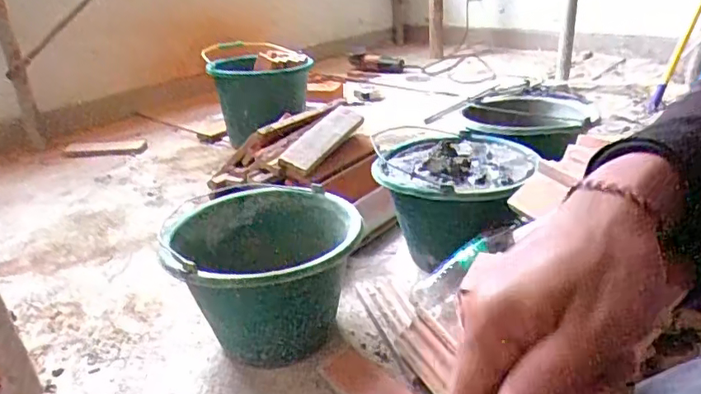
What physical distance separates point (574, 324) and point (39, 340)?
89.2 centimetres

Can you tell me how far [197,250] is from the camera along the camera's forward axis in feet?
2.81

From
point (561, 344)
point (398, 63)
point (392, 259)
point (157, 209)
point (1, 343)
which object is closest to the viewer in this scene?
point (561, 344)

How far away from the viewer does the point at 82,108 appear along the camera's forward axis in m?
1.73

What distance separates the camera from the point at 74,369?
81.9 cm

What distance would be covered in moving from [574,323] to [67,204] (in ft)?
4.34

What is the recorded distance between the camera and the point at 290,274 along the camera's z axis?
0.68 metres

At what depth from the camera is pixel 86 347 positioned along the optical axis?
2.837ft

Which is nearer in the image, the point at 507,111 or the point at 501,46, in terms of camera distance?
the point at 507,111

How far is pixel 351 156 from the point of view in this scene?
1.12 m

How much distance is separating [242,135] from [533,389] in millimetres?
1507

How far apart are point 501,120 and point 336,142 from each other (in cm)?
33.1

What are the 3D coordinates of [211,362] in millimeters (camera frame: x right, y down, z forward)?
(-195, 232, 808)

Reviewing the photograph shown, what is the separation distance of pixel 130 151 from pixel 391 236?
2.999 feet

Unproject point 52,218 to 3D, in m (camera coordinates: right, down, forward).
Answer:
(-0.648, 0.047, 1.254)

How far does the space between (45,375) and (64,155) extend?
1.00m

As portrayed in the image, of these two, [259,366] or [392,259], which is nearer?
[259,366]

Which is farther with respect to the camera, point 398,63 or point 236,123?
point 398,63

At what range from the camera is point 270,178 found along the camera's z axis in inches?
43.99

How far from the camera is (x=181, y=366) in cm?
80.8

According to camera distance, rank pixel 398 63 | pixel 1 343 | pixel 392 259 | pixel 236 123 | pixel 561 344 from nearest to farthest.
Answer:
pixel 561 344, pixel 1 343, pixel 392 259, pixel 236 123, pixel 398 63

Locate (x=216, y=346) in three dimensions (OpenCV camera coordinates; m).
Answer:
(-0.193, 0.216, 0.830)

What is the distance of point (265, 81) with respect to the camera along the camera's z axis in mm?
1565
